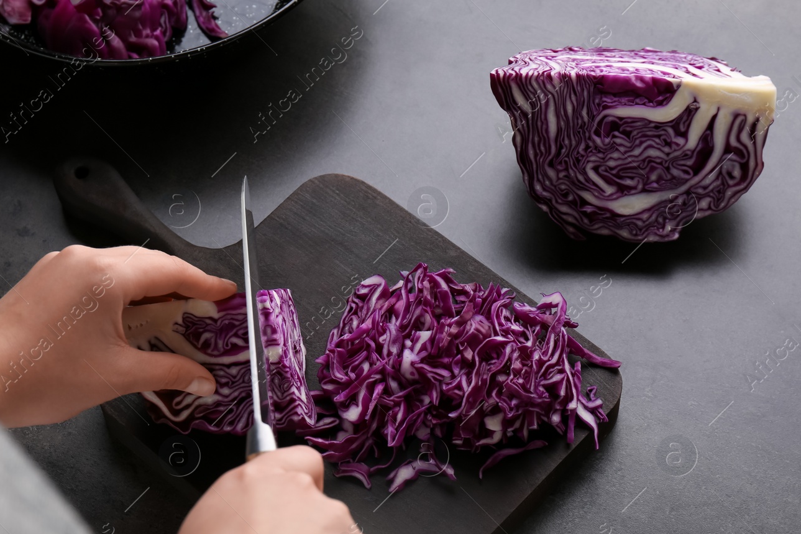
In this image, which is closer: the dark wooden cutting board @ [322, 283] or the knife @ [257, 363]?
The knife, it seems.
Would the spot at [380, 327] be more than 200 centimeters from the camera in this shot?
No
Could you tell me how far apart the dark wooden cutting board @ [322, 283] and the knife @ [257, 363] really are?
~14.2 centimeters
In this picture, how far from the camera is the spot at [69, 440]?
Its depth is about 74.3 centimeters.
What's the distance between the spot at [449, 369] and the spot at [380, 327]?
~5.2 centimeters
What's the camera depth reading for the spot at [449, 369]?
Depth: 69.4 centimeters.
